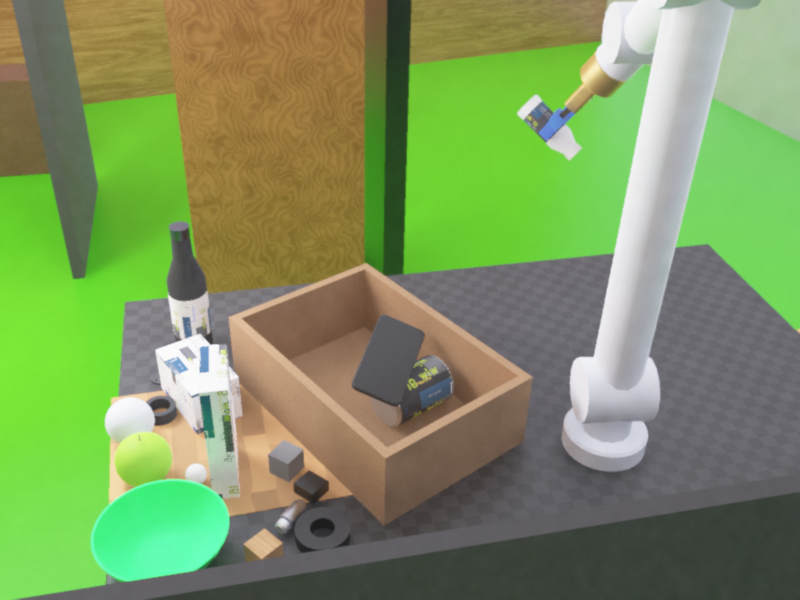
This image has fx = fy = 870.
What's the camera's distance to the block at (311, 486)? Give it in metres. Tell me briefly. Roughly 1.16 m.
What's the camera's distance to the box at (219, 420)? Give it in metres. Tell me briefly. Roughly 1.09 m.
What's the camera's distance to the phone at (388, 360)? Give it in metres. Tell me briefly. Roughly 1.27 m.
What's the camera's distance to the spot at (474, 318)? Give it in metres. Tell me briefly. Roughly 1.53 m.
